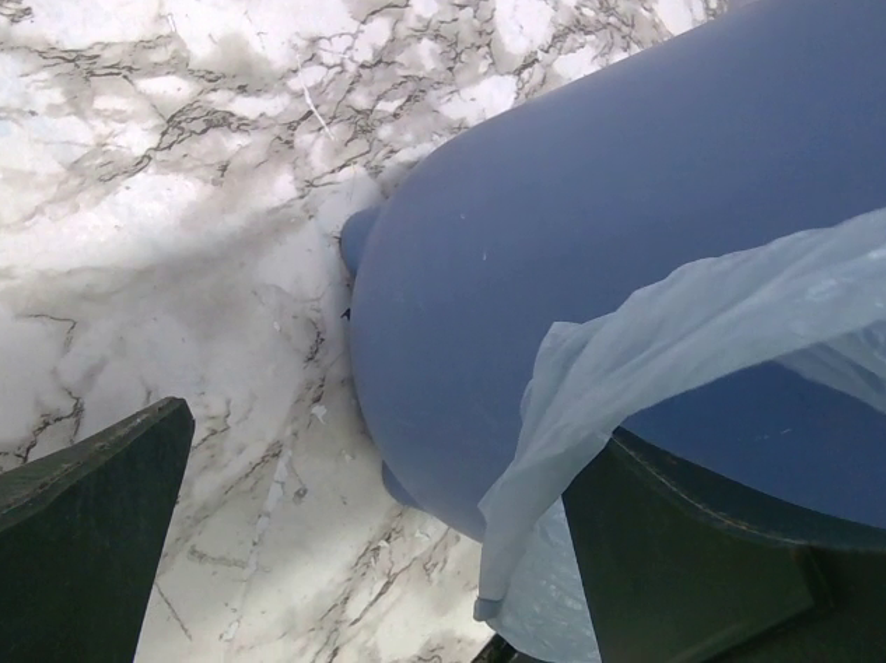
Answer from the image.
Q1. so is the bag at (666, 341) left of the tool tip or what
(Y/N)
A1. N.

Q2. distance camera the bag at (666, 341)
A2. 11.1 cm.

